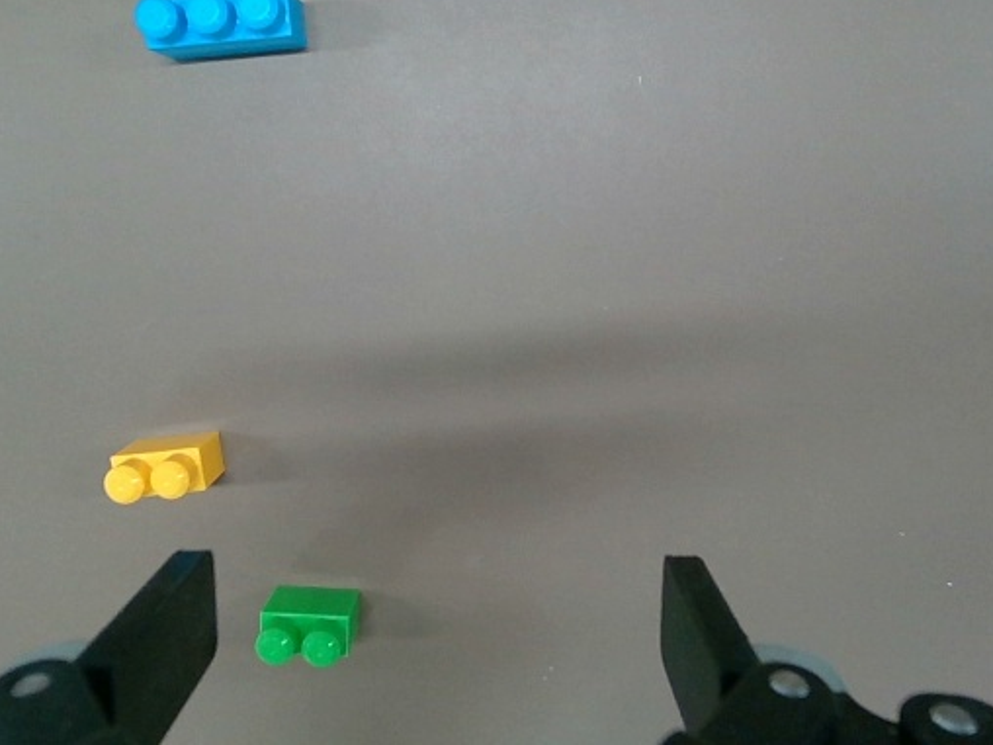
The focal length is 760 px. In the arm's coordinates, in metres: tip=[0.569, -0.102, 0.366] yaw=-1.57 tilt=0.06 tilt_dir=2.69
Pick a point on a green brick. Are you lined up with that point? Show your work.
Green brick: at (303, 618)
Where the gripper would land: (491, 296)
Offset right in the image ≈ -0.133 m
Offset up in the image ≈ -0.218 m
Image right, in the arm's axes = (cos(yaw), sin(yaw)) = (cos(-1.57), sin(-1.57)) = (0.001, -1.000)
Image up, in the arm's axes = (-sin(yaw), cos(yaw)) = (1.000, 0.001)
Move = offset right * image right + offset up * image up = -0.133 * (0.001, -1.000) + (-0.218) * (1.000, 0.001) = (-0.218, 0.133) m
New position = tip + move = (0.569, -0.102) + (-0.218, 0.133) = (0.351, 0.031) m
Distance to move = sqrt((-0.218)^2 + 0.133^2) = 0.255 m
Lined up (within 0.02 m)? 0.255 >= 0.02, so no
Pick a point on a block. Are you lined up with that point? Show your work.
Block: at (257, 20)
Where the gripper would land: (491, 296)
Offset right in the image ≈ -0.139 m
Offset up in the image ≈ 0.182 m
Image right, in the arm's axes = (cos(yaw), sin(yaw)) = (cos(-1.57), sin(-1.57)) = (0.001, -1.000)
Image up, in the arm's axes = (-sin(yaw), cos(yaw)) = (1.000, 0.001)
Move = offset right * image right + offset up * image up = -0.139 * (0.001, -1.000) + 0.182 * (1.000, 0.001) = (0.182, 0.139) m
New position = tip + move = (0.569, -0.102) + (0.182, 0.139) = (0.751, 0.037) m
Distance to move = sqrt(0.182^2 + 0.139^2) = 0.229 m
Lined up (within 0.02 m)? 0.229 >= 0.02, so no
